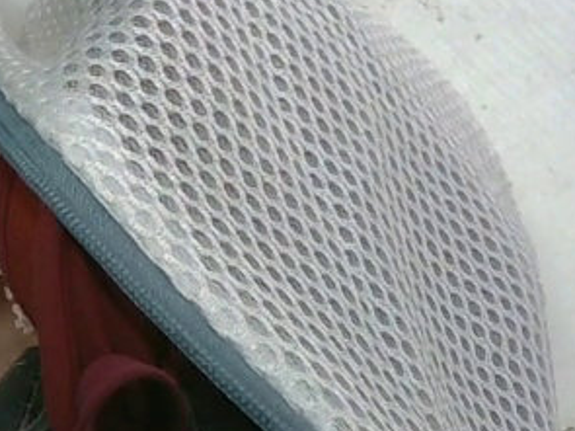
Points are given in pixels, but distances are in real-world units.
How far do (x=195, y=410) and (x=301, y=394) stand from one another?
0.55 inches

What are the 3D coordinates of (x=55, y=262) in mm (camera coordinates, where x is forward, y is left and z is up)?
(111, 31, -6)

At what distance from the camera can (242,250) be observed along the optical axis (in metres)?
0.122

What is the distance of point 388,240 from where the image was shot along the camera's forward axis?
5.94 inches

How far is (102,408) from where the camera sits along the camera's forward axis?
0.318 ft

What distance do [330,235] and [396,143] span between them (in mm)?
34

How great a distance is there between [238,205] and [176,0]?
0.039 m

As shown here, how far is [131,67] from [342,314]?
50 mm

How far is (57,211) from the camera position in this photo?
0.372 feet

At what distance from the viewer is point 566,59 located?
1.022 feet

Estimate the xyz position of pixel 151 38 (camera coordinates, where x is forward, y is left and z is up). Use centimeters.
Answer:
(13.4, 2.2, 2.8)

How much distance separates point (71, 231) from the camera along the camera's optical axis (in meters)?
0.113

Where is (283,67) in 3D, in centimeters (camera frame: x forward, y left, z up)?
(14.6, 0.1, 2.5)

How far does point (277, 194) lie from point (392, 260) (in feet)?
0.092

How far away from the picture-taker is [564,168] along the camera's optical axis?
303mm

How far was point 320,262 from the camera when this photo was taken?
13.5 cm

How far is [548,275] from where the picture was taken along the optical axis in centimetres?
29.4

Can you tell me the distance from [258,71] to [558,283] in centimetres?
18.3
